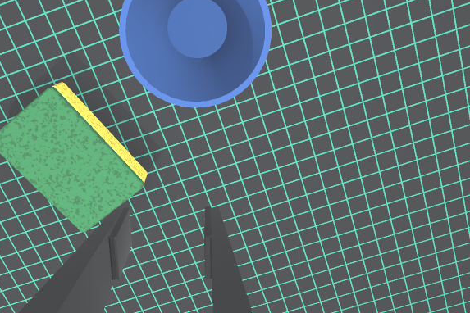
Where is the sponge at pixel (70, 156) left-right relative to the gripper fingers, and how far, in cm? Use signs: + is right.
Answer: -8.8
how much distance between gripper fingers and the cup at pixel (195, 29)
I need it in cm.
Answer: 17.4
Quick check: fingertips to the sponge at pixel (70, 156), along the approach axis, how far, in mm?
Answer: 143
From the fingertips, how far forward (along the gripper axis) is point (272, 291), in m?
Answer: 0.178
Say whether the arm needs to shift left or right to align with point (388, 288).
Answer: right
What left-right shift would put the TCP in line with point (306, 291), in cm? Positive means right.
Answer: +10.2
